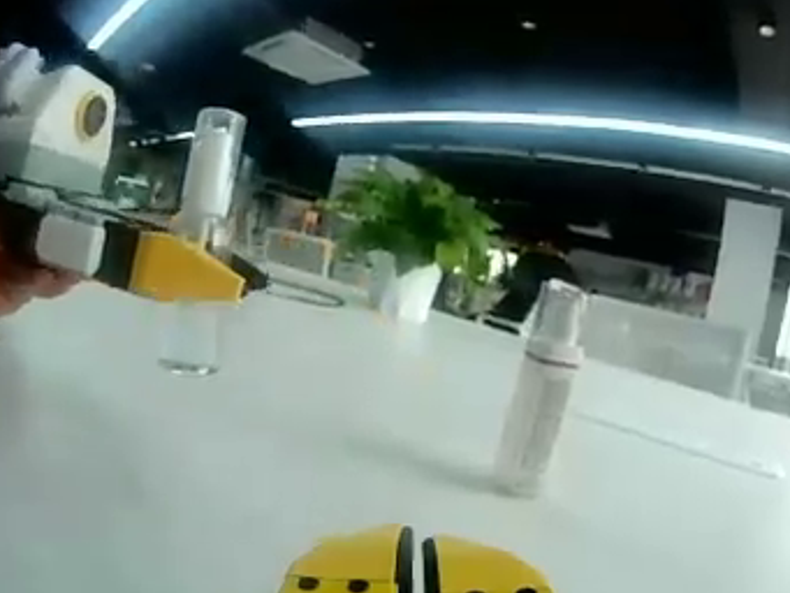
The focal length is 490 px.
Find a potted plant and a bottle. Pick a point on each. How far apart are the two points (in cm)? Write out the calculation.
Potted plant: pixel (432, 230), depth: about 97.5 cm
Bottle: pixel (550, 353), depth: about 26.4 cm
Gap in the image plane: about 17.9 cm
Depth gap = 97.5 - 26.4 = 71.1 cm
Distance = sqrt(gap in the image plane^2 + depth gap^2) = sqrt(17.9^2 + 71.1^2) = 73.3 cm
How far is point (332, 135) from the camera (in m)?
5.477
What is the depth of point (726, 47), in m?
2.484
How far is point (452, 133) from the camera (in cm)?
522.6
